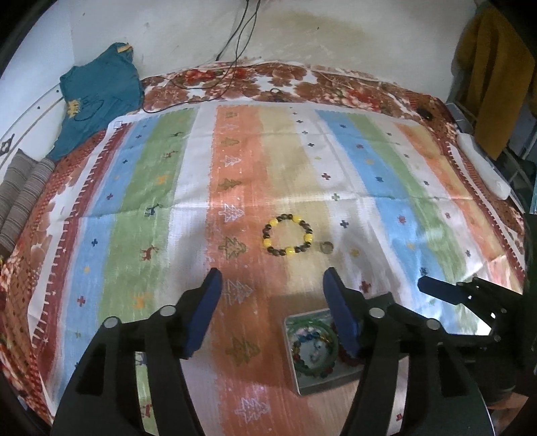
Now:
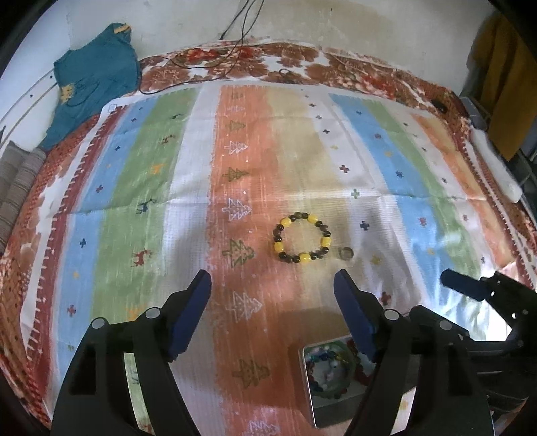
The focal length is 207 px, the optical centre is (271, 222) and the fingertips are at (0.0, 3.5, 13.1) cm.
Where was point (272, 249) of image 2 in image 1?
[261, 244]
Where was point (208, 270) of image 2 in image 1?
[206, 262]
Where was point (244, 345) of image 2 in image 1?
[237, 325]
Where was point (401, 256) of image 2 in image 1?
[379, 249]
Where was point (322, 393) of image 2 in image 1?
[308, 370]
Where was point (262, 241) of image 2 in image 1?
[253, 238]
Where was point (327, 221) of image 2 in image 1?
[310, 221]
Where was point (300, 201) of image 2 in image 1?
[286, 204]
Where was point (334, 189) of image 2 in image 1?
[316, 194]
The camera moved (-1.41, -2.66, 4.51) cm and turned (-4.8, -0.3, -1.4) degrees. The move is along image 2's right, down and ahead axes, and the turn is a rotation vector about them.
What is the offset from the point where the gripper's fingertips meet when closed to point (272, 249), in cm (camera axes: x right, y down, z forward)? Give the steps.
Same point in image 1: (261, 244)
Lens distortion: small
With the camera's turn undone = (261, 244) rotated by (4.8, 0.3, 1.4) degrees = (262, 226)
Parallax in y = 226 - 249 = -23 px
Pixels from centre = 226 - 222 = 4 px
Depth = (focal length × move down - pixels from centre × move ahead) / parallax = (207 × (-2.66) - 4 × 4.51) / (-23) = (-550.62 - 18.04) / (-23) = -568.66 / (-23) = 24.7 cm
Right of the camera = (x - centre x) × depth / focal length = (272 - 271) × 24.7 / 207 = 0.1 cm
Down from the camera = (y - centre y) × depth / focal length = (249 - 222) × 24.7 / 207 = 3.2 cm
Offset = (right, down, depth) - fingertips = (0.1, 3.2, 24.7) - (0.0, 3.5, 13.1) = (0.1, -0.3, 11.6) cm
Is that point where the fingertips would close? no
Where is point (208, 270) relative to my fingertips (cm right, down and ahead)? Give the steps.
Same point in image 1: (206, 262)
Lens distortion: small
With the camera's turn undone = (206, 262) rotated by (4.8, 0.3, 1.4) degrees = (207, 243)
Parallax in y = 243 - 270 = -27 px
Pixels from centre = 243 - 222 = 21 px
Depth = (focal length × move down - pixels from centre × move ahead) / parallax = (207 × (-2.66) - 21 × 4.51) / (-27) = (-550.62 - 94.71) / (-27) = -645.33 / (-27) = 23.9 cm
Right of the camera ≈ -7.7 cm
Down from the camera ≈ 5.9 cm
Offset = (right, down, depth) - fingertips = (-7.7, 5.9, 23.9) - (0.0, 3.5, 13.1) = (-7.7, 2.4, 10.8) cm
Is that point where the fingertips would close? no
